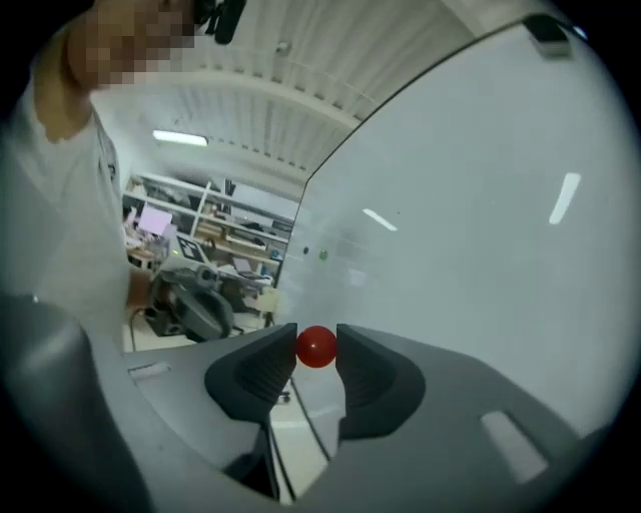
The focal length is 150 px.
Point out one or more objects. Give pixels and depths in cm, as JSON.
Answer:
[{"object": "red magnet", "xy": [316, 347], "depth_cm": 10.4}]

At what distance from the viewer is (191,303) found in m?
0.155

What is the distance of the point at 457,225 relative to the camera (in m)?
0.133

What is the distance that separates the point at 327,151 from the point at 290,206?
1.867 metres

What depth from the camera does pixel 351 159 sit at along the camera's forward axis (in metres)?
0.436

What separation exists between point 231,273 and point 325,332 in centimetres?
235.0

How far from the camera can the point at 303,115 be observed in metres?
1.499

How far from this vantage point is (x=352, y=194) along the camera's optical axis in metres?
0.373

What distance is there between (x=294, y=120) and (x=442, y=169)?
2245 mm

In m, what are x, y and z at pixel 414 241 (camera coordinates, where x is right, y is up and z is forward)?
(0.125, 0.016, 0.182)

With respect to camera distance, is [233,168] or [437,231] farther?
[233,168]

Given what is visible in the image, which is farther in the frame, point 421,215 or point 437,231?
point 421,215

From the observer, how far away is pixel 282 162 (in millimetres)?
2616

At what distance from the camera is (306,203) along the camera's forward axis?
0.777m

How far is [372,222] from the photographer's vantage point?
0.275m

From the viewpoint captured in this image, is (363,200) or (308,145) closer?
(363,200)

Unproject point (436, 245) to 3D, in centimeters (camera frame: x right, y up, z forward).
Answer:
(13.6, 0.9, 15.2)

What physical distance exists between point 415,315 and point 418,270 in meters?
0.055
